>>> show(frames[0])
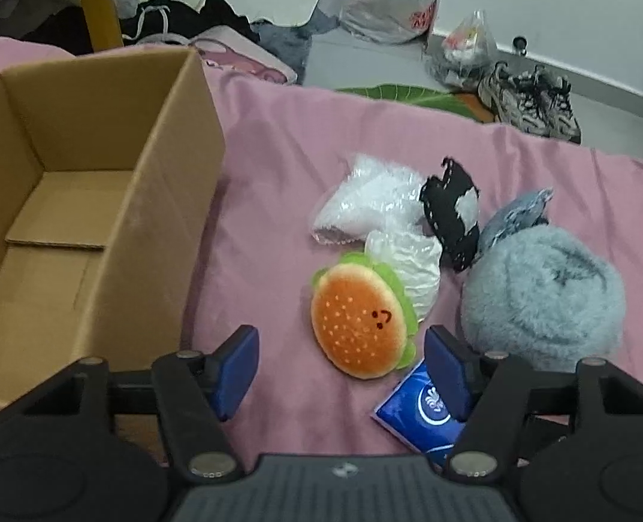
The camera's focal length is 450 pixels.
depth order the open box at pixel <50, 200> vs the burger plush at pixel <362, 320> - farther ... The open box.
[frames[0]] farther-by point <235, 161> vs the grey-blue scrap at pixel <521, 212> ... 6.6 cm.
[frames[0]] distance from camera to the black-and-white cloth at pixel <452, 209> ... 23.7 cm.
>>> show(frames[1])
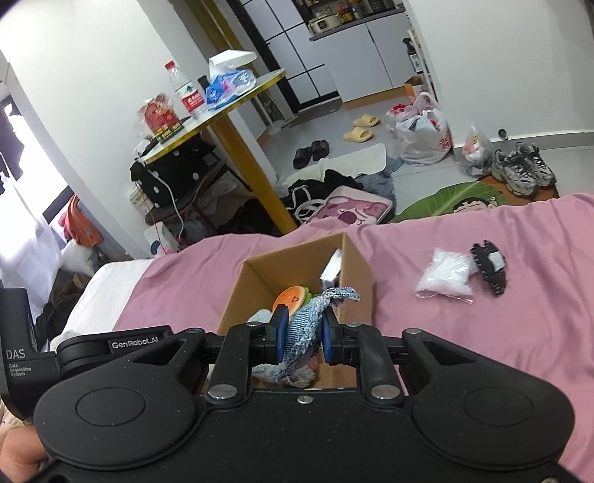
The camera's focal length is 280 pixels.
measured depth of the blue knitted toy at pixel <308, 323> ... 12.3 cm.
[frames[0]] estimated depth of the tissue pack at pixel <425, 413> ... 19.4 cm.
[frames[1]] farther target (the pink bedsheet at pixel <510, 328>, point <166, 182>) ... Point <166, 182>.
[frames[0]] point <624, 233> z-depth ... 27.6 cm.
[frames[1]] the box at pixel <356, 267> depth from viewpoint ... 30.1 cm.
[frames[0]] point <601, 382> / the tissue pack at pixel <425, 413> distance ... 12.2 cm.
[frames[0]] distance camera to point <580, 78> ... 109.1 cm.
